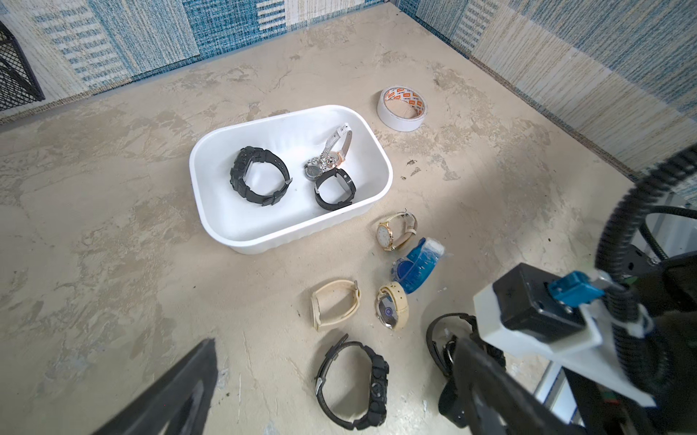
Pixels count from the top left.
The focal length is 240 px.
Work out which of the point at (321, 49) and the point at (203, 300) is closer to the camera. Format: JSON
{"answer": "point at (203, 300)"}
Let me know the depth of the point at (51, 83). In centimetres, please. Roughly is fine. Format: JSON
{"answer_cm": 39}
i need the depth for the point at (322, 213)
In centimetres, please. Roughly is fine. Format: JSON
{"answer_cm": 35}
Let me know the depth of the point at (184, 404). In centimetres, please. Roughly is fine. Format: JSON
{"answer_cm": 8}
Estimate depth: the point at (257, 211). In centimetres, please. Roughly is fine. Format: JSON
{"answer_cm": 34}
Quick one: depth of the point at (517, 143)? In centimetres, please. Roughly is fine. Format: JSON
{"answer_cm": 47}
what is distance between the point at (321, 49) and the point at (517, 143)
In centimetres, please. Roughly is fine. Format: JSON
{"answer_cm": 44}
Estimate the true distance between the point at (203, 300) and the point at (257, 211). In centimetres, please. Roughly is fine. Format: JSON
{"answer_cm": 12}
